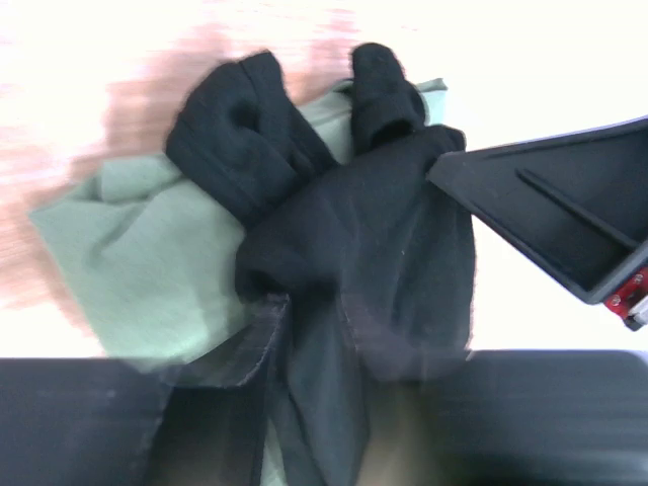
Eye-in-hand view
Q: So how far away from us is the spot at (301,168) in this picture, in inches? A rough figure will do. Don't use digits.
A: Seven inches.
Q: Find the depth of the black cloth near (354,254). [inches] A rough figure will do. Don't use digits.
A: Six inches.
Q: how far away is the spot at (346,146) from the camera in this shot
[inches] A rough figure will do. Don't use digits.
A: Eight inches.
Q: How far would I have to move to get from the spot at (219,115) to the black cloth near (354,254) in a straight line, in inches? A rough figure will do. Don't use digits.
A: Three inches.
